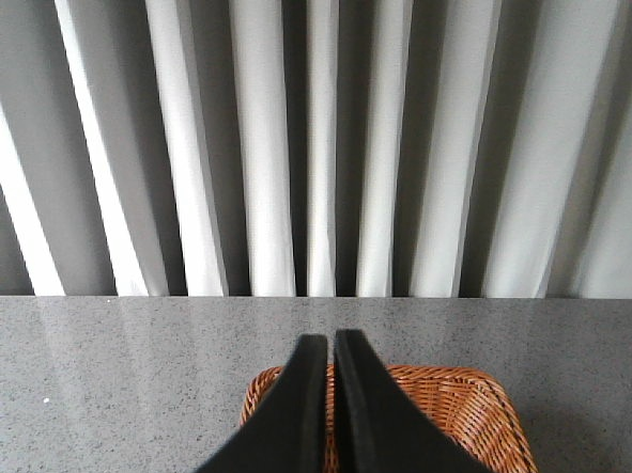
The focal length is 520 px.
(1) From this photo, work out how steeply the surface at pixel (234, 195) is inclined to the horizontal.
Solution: 90°
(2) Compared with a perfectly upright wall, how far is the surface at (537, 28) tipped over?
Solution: 0°
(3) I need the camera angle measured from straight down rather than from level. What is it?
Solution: 61°
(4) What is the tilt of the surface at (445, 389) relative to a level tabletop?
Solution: 72°
